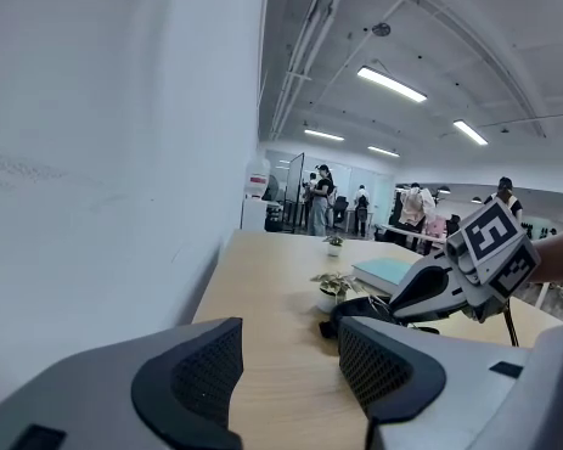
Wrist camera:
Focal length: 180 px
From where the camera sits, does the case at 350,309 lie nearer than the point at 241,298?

yes

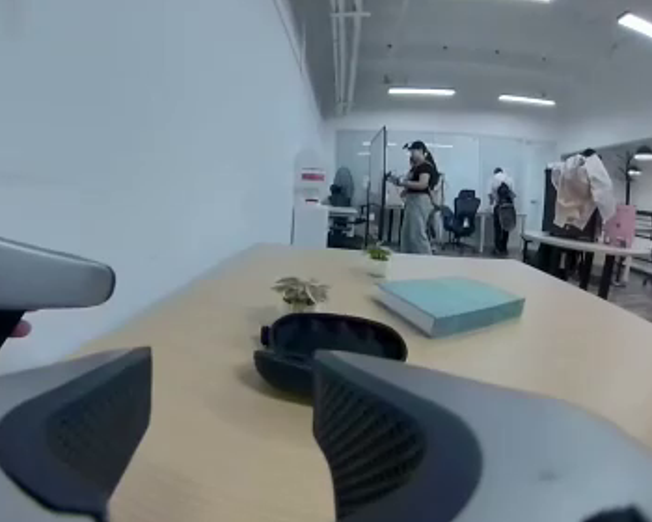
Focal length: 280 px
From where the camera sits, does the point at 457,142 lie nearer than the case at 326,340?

no

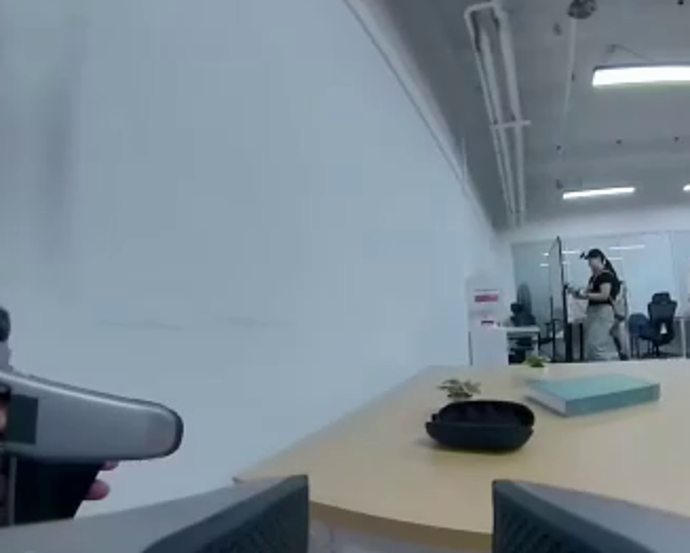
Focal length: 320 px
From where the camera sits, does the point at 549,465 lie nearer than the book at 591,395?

yes

